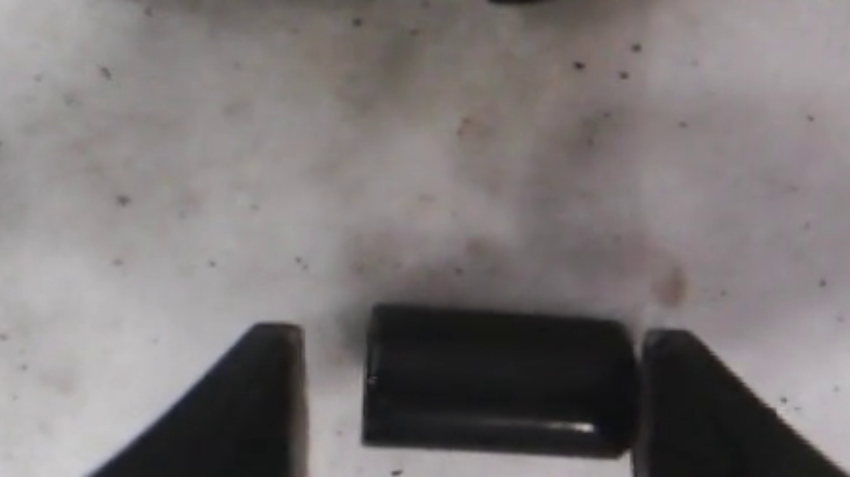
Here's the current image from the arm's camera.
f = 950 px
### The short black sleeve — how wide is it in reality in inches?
0.7

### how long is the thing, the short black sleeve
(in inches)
1.4

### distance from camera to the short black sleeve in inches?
4.7

